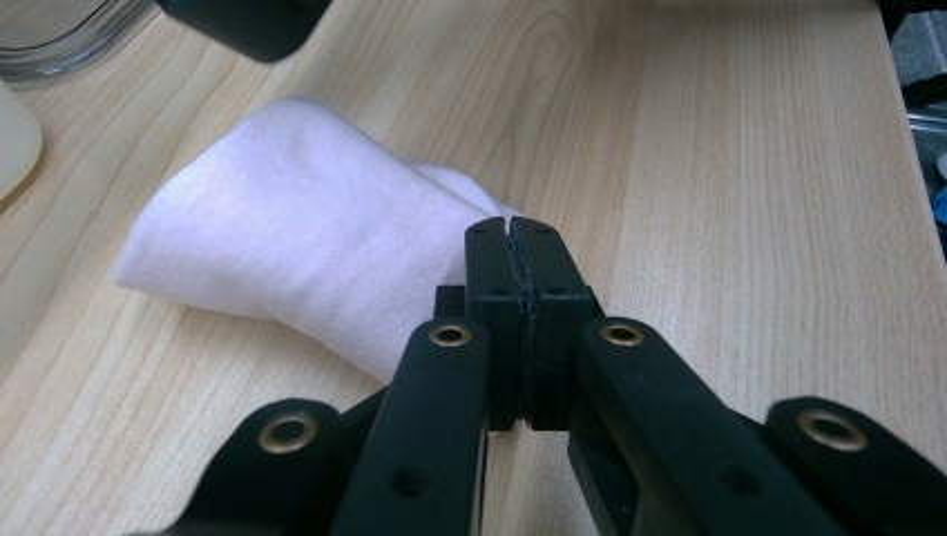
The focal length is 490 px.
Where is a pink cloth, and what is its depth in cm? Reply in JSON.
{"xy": [300, 231], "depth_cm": 10.2}
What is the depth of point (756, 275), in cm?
12.4
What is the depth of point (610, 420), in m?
0.062
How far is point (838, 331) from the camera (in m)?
0.116
